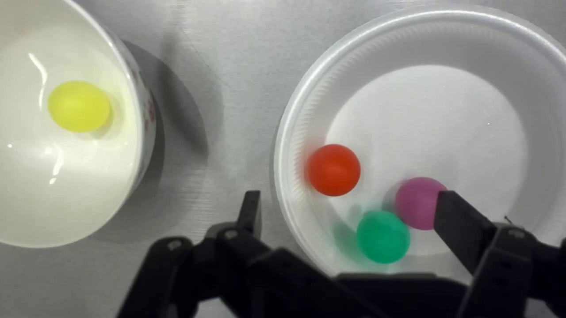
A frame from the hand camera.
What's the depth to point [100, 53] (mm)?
Estimated at 252 mm.
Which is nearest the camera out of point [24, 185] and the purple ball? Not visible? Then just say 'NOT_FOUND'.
Going with the purple ball.
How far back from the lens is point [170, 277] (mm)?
Its depth is about 93 mm.
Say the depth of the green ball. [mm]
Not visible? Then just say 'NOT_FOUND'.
Close to 233 mm.
